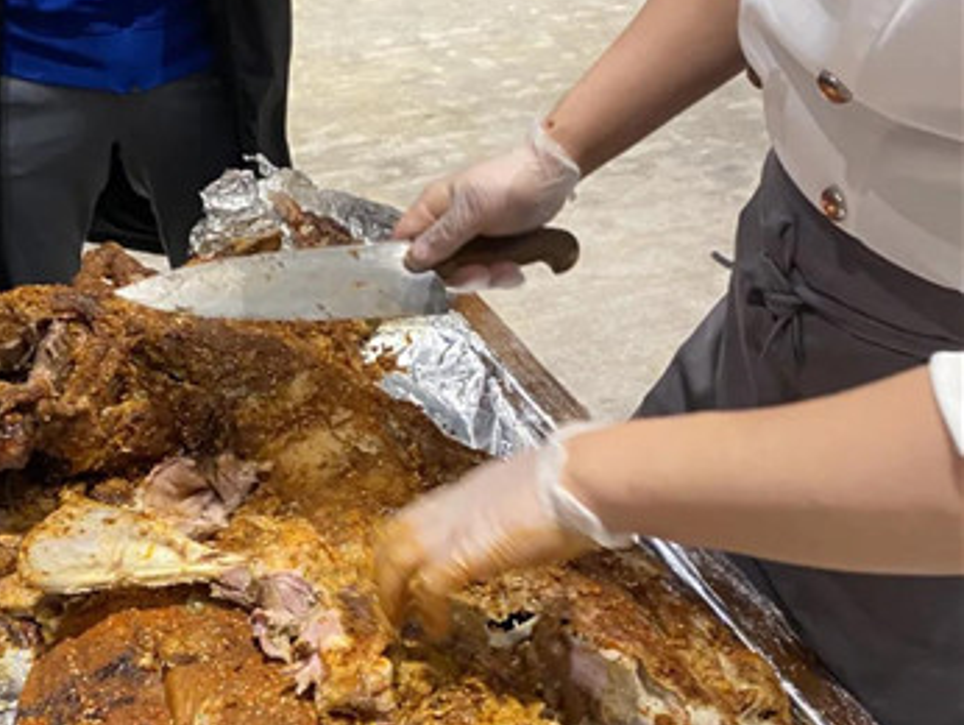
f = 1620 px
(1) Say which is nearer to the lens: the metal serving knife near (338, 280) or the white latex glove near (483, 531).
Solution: The white latex glove.
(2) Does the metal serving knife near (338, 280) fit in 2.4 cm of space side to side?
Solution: No.
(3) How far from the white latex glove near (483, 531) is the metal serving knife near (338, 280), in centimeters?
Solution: ~36.3 cm.
